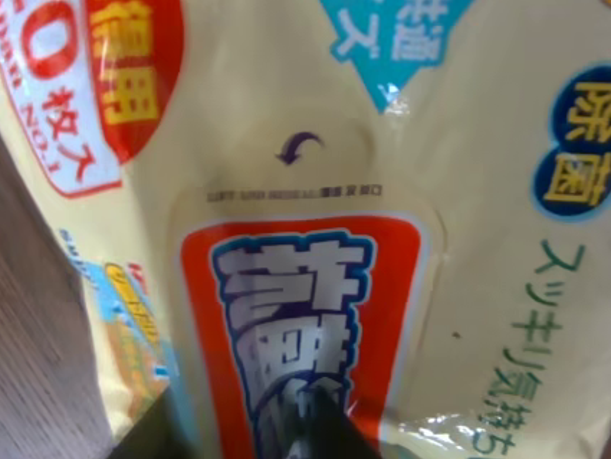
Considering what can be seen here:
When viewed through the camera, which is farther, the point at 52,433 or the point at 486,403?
the point at 52,433

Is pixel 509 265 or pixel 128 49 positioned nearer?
pixel 128 49

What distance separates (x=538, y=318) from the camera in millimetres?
90

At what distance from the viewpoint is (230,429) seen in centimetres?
7.6

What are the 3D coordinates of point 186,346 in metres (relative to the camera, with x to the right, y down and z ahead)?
(-0.019, 0.018, 0.072)

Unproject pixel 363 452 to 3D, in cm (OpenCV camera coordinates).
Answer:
(0.8, 3.1, 6.6)

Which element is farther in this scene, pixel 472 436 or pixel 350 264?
pixel 472 436

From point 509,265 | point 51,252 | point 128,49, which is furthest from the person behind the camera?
point 51,252

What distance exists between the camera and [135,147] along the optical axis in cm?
6.4

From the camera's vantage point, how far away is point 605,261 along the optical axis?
8.8 centimetres

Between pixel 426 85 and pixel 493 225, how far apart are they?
2.6cm

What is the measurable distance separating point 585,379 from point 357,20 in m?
0.086

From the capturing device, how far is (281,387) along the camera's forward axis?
7.9 centimetres

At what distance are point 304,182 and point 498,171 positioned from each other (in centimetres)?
3.1

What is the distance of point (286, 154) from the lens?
71mm

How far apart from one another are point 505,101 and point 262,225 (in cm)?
4.1

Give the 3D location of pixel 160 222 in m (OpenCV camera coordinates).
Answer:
(-0.022, -0.001, 0.068)

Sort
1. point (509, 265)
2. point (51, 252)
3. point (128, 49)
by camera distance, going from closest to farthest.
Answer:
point (128, 49) → point (509, 265) → point (51, 252)

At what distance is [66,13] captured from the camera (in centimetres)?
6.1

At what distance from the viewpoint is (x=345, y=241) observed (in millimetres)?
76

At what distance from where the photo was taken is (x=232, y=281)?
0.072m

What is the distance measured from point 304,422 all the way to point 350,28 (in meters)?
0.068
